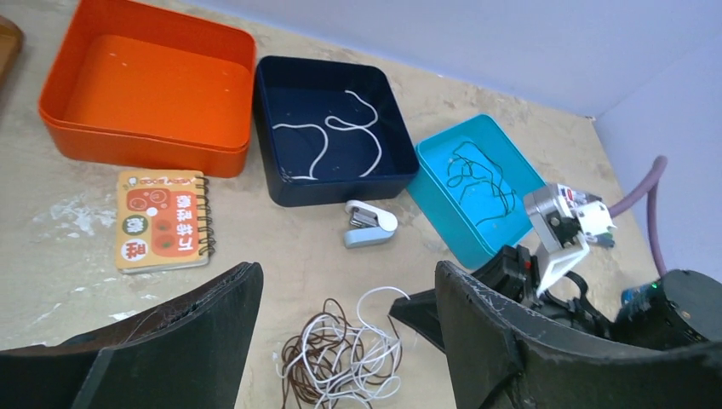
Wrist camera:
Question: Which of the image's two halves, left or right, should you print if you want the part of the orange tray at (x=149, y=89) out of the print?
Answer: Right

Question: Suppose a half-photo thumbnail must exclude the part of the orange tray at (x=149, y=89). Which half, right or left, should it show?
Answer: Right

